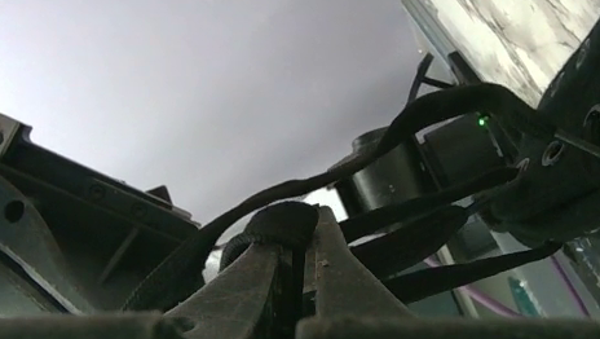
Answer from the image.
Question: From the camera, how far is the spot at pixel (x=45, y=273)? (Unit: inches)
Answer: It's roughly 7.2 in from the lens.

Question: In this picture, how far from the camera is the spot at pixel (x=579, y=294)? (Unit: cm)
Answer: The camera is 49.5 cm from the spot at pixel (x=579, y=294).

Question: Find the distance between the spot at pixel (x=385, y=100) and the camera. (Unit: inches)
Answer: I'd say 32.2 in.

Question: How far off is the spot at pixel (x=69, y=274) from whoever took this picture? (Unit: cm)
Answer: Maybe 17.8 cm.

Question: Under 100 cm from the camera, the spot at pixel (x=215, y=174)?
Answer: yes

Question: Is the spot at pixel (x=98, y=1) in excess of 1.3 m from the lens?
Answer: no

